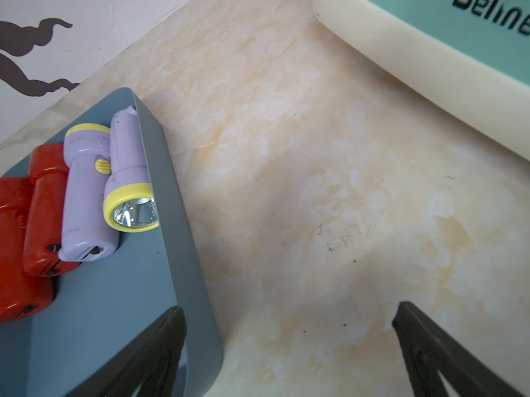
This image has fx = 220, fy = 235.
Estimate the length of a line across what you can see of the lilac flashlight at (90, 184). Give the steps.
Physical size ≈ 12.4 cm
Edge pixels: (87, 261), (94, 124)
Apparent size = √((94 - 87)² + (261 - 124)²) = 137 px
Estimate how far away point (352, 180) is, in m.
0.164
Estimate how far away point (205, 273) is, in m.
0.172
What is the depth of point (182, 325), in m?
0.095
